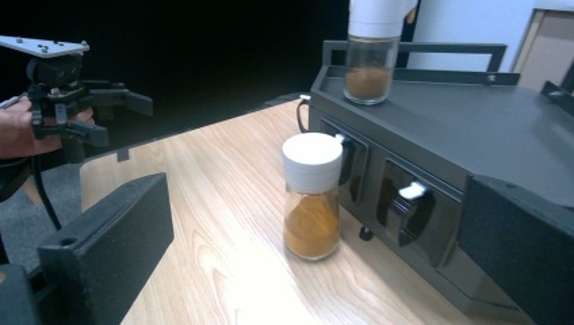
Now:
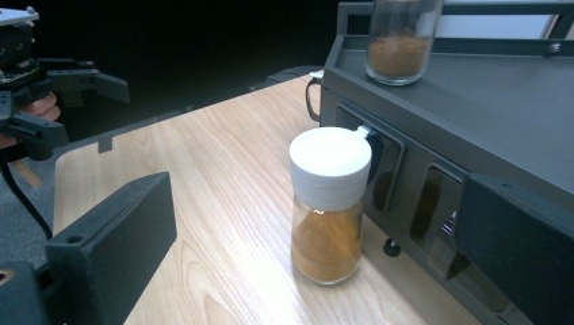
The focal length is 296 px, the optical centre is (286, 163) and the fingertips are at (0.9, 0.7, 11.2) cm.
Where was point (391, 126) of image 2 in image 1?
[360, 133]
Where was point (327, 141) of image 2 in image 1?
[312, 141]
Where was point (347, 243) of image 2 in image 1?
[327, 221]
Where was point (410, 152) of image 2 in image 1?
[373, 152]
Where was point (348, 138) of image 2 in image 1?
[327, 140]
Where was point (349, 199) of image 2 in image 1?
[328, 183]
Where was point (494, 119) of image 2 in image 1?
[441, 130]
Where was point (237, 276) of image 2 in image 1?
[239, 256]
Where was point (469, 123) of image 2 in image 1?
[420, 133]
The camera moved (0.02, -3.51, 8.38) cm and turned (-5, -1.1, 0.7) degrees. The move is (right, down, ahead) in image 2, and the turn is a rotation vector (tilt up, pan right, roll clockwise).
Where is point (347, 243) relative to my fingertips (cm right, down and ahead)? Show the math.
Match in image 1: (327, 221)
Lens distortion: small
Corrected for the turn = (327, 221) rotated by (5, 1.1, -0.7) degrees = (333, 194)
Disparity in y = 194 - 243 = -49 px
Pixels from centre = 194 - 163 = 31 px
Depth = (focal length · move down - pixels from centre · move ahead) / disparity = (296 · (-3.51) - 31 · 8.38) / (-49) = (-1038.96 - 259.78) / (-49) = -1298.74 / (-49) = 26.5 cm
Right of the camera = (x - centre x) · depth / focal length = (347 - 286) · 26.5 / 296 = 5.5 cm
Down from the camera = (y - centre y) · depth / focal length = (243 - 163) · 26.5 / 296 = 7.2 cm
Offset = (right, down, depth) - fingertips = (5.5, 7.2, 26.5) - (0.9, 0.7, 11.2) = (4.6, 6.5, 15.3) cm
Would closing now pinch that exact spot? no
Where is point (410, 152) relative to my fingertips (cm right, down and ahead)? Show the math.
Match in image 1: (373, 152)
Lens distortion: small
Corrected for the turn = (373, 152) rotated by (5, 1.1, -0.7) degrees = (380, 125)
Disparity in x = 380 - 410 = -30 px
Pixels from centre = 380 - 286 = 94 px
Depth = (focal length · move right - pixels from centre · move ahead) / disparity = (296 · 0.02 - 94 · 8.38) / (-30) = (5.92 - 787.72) / (-30) = -781.8 / (-30) = 26.1 cm
Right of the camera = (x - centre x) · depth / focal length = (410 - 286) · 26.1 / 296 = 10.9 cm
Down from the camera = (y - centre y) · depth / focal length = (152 - 163) · 26.1 / 296 = -1.0 cm
Offset = (right, down, depth) - fingertips = (10.9, -1.0, 26.1) - (0.9, 0.7, 11.2) = (10.0, -1.7, 14.9) cm
Would closing now pinch that exact spot? no
